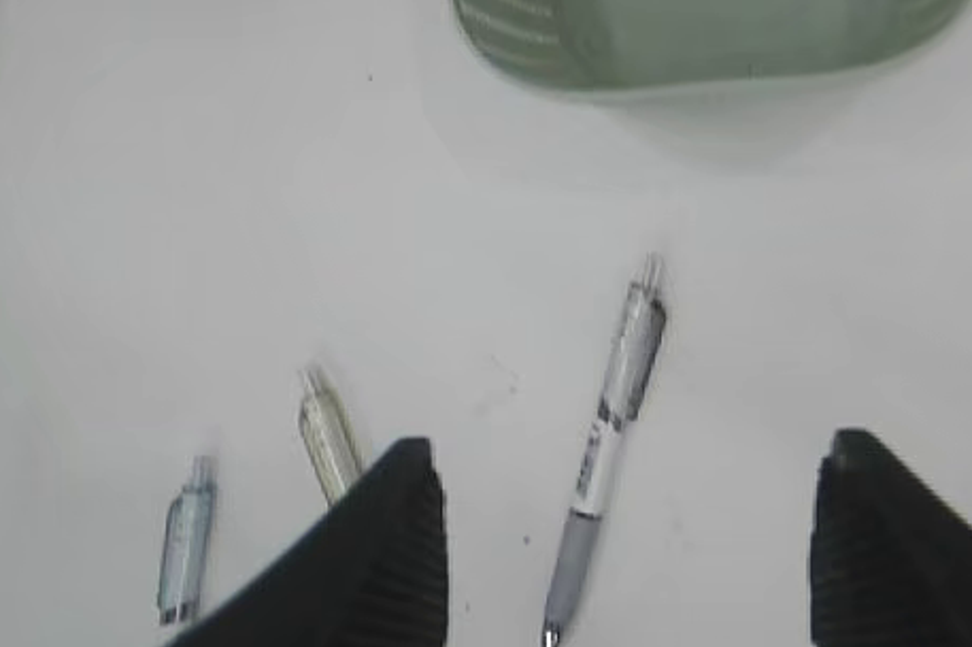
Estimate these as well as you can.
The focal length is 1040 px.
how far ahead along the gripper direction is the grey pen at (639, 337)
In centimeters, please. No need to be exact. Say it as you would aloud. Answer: Twenty-two centimetres
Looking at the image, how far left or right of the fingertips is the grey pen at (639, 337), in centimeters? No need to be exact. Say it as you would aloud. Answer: One centimetre right
